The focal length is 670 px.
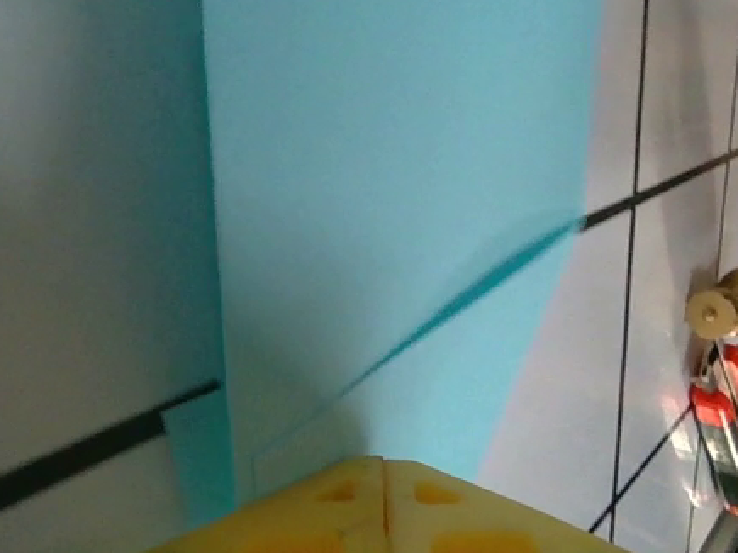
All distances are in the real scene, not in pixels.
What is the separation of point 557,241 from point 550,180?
2.4cm

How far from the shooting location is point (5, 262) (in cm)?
6.5

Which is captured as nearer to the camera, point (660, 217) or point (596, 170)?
point (596, 170)

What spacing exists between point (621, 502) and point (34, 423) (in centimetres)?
20.8

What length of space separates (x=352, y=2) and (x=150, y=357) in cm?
5.0

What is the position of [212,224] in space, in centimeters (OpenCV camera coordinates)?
(-1.9, -0.6, 8.3)

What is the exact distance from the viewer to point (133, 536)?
8.2 cm

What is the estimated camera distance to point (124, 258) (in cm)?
7.5

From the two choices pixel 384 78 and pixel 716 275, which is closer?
pixel 384 78

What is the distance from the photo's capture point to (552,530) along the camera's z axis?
72 mm

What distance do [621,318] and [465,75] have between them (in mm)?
121

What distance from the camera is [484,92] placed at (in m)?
0.11

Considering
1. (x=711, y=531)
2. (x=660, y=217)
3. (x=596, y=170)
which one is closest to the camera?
(x=596, y=170)

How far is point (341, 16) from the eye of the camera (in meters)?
0.08

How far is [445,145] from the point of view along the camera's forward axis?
3.93 inches

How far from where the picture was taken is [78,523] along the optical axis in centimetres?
7.6

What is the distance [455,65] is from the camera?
0.327 ft

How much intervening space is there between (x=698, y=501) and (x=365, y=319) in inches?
11.51

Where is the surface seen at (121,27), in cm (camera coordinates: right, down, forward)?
(-2.6, -2.6, 6.9)

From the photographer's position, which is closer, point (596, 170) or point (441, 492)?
point (441, 492)

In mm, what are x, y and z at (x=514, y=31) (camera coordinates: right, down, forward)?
(25, -41, 111)

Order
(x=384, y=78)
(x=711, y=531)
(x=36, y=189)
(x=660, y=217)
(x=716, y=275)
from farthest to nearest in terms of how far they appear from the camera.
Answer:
(x=711, y=531)
(x=716, y=275)
(x=660, y=217)
(x=384, y=78)
(x=36, y=189)

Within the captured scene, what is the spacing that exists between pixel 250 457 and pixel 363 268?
0.03 metres
